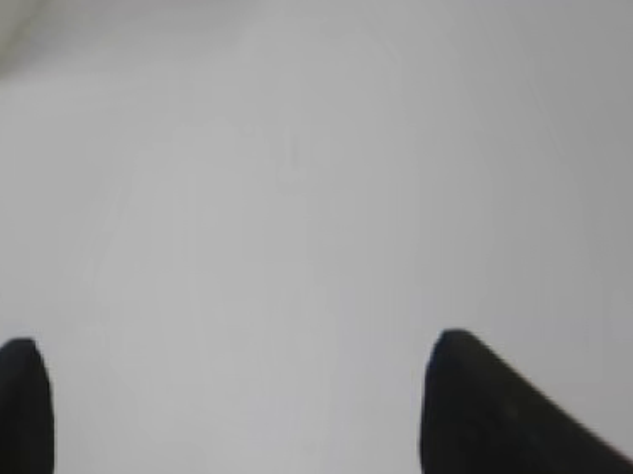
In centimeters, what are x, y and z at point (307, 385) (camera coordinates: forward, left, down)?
(33.9, 0.4, 6.0)

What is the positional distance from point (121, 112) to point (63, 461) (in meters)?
0.189

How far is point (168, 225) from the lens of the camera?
383 mm

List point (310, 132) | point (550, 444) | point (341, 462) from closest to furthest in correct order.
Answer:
point (550, 444)
point (341, 462)
point (310, 132)

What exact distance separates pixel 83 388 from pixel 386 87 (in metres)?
0.231

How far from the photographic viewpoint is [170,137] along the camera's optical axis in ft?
1.369

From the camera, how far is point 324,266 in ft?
1.235

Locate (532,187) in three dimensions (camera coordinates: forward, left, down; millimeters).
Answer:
(418, -105, -25)

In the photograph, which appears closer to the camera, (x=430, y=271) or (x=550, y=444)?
(x=550, y=444)

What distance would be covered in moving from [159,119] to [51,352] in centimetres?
14.3

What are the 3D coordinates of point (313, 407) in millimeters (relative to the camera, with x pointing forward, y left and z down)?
(334, 1, 68)

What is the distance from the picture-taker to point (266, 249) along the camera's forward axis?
0.379 meters

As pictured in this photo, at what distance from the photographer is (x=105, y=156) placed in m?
0.406

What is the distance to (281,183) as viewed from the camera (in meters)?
0.405

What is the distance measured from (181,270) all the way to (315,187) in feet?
0.265

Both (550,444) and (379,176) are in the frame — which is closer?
(550,444)

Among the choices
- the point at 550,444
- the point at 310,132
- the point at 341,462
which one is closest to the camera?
the point at 550,444

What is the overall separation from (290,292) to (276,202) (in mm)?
52

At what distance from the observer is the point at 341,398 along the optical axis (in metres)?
0.337

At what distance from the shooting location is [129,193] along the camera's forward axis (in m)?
0.393

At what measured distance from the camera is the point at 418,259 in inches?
15.11

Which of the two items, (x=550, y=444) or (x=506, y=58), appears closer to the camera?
(x=550, y=444)

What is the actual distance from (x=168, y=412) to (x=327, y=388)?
0.213 ft
